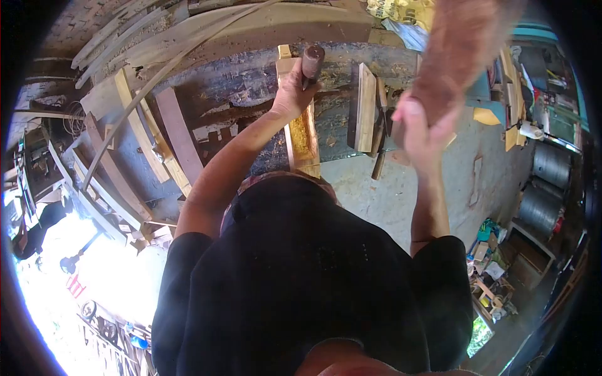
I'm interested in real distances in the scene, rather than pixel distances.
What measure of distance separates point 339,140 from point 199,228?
48.6 cm

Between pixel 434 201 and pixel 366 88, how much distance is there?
0.419 m

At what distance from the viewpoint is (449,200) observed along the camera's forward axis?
1703mm

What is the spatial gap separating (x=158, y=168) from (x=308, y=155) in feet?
1.628

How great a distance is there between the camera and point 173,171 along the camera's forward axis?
1.735 feet

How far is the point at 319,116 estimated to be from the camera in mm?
559

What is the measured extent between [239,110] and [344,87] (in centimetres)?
39.6

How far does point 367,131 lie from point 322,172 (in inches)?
30.07

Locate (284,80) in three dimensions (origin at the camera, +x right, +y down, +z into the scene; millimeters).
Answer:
(-30, -195, 308)

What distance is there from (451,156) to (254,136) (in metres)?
2.023

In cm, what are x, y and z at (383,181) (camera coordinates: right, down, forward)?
(65.5, -6.0, 143.7)

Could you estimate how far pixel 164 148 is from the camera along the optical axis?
1.633ft

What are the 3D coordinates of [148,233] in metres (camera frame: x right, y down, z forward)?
(-1.299, 0.384, 1.232)

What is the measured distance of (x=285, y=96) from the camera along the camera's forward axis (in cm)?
30.9

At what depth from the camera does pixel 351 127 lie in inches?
22.82

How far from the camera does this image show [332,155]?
603mm

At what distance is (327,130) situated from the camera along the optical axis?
576mm

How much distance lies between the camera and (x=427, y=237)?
289 mm
